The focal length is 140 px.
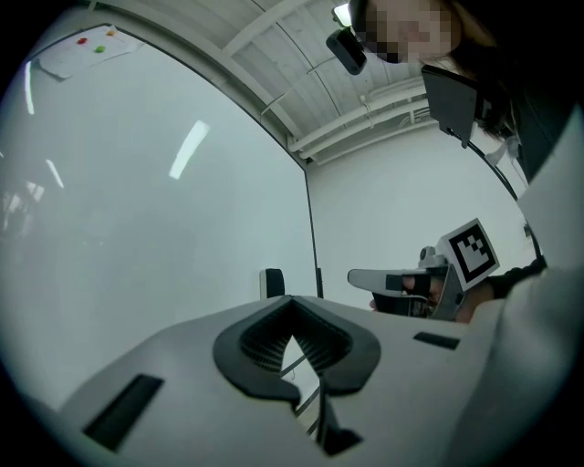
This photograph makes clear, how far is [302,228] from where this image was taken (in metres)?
0.586

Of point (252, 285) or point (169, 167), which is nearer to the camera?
point (169, 167)

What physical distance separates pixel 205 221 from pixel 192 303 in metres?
0.157

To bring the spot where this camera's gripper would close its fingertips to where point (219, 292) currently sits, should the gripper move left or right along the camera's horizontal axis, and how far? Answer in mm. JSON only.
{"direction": "left", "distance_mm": 148}

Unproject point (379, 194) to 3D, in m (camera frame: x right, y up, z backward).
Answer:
(0.922, 0.391, -1.285)

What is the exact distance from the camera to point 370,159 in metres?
1.429

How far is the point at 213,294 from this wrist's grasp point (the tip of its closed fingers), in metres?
0.204

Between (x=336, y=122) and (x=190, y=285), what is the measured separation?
5.683 ft

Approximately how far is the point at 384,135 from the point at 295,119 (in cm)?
113.1

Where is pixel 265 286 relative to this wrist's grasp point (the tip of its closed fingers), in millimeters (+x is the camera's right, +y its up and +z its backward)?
(-68, -76, -196)

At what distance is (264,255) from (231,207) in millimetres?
151

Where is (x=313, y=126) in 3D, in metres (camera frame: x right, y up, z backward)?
(0.294, 1.426, -1.581)

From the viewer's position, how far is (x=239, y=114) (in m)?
0.409

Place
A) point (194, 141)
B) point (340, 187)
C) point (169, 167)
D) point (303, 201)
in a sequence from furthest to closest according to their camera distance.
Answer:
1. point (340, 187)
2. point (303, 201)
3. point (194, 141)
4. point (169, 167)

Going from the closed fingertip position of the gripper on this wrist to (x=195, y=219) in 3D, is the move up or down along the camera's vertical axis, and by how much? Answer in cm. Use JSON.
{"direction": "up", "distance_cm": 7.7}

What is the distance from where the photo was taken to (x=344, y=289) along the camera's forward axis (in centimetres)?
124.4

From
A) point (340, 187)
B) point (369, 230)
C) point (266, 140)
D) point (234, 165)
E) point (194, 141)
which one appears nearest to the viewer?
point (194, 141)

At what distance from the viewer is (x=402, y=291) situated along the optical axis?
135 millimetres

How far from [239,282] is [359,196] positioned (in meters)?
1.506

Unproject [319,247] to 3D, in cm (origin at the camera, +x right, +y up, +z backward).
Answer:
(31.6, -18.1, -152.1)

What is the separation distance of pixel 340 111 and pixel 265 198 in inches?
72.09

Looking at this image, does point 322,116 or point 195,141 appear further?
point 322,116

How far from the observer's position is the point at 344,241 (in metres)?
1.382

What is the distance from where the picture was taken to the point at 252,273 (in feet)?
1.038

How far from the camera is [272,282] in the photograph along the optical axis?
317 mm

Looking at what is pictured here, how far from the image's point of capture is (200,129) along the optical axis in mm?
267
